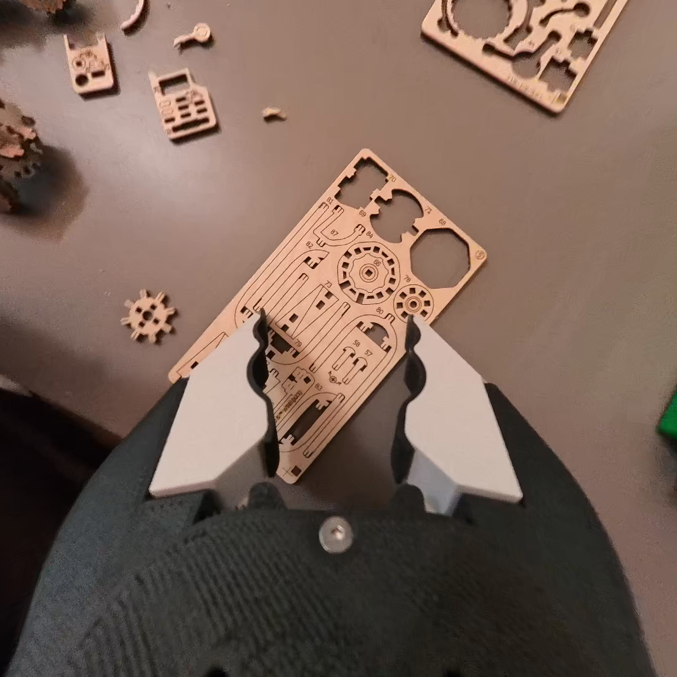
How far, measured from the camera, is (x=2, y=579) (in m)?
0.133

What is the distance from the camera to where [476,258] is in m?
0.156

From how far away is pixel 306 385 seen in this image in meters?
0.156

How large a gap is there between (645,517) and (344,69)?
0.978 feet

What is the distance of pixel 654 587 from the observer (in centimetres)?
15.5

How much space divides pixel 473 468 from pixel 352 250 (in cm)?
12.2

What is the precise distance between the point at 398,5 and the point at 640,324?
0.223 m

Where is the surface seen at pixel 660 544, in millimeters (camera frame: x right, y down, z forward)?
(177, 113, 156)

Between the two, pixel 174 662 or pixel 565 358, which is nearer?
pixel 174 662

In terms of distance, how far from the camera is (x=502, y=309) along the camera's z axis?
0.158 meters

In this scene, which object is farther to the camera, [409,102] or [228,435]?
[409,102]

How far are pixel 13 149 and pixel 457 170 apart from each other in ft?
0.733

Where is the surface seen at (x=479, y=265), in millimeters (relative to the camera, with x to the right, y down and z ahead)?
(77, -40, 156)

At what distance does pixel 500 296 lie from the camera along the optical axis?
158 millimetres

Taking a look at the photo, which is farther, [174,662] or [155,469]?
[155,469]

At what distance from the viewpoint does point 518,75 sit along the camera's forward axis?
0.159 metres

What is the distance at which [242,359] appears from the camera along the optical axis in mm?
98

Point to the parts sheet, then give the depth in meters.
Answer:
[329, 304], 0.156 meters
